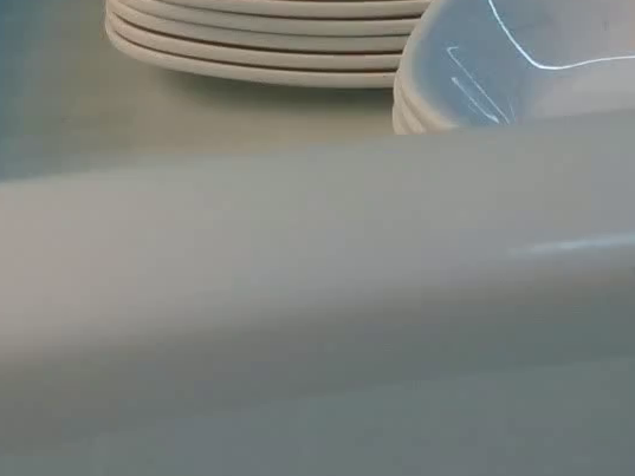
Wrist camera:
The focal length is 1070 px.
Guess how far the point at (x=240, y=392) is from the lens. I need it in centimetres. A rough figure will do.
Approx. 14 cm.
Guess how far the point at (x=621, y=44) is from the lens. I need it in centimetres. A rough figure will do.
Approx. 28 cm.
Guess how far the point at (x=200, y=11) is from the lens. I need it in centimetres. A rough figure will do.
Approx. 38 cm.
Guess how far the point at (x=228, y=131) is from the lens. I need it in centimetres. A rough figure will do.
Approx. 41 cm.
